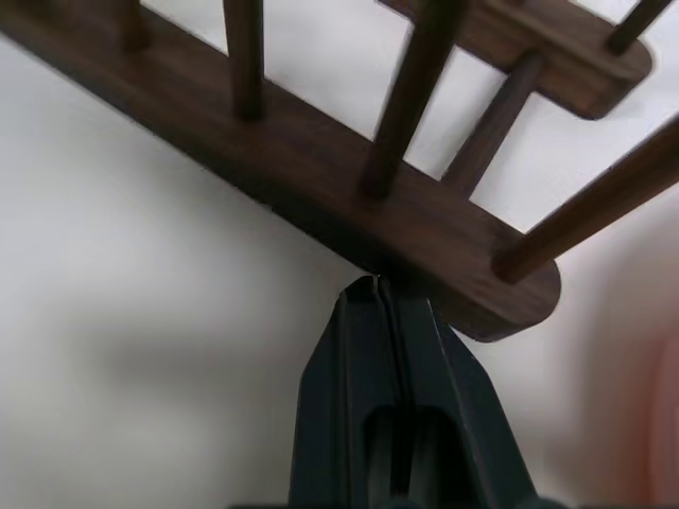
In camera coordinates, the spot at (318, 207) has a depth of 0.101 m.
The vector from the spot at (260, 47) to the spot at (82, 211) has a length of 0.069 m.
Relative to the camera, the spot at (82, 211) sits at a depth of 0.114 m.
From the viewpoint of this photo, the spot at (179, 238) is 0.115 m away.
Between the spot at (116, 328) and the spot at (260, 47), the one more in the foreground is the spot at (260, 47).
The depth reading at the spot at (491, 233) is 0.097 m.
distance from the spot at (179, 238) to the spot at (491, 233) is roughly 0.081 m
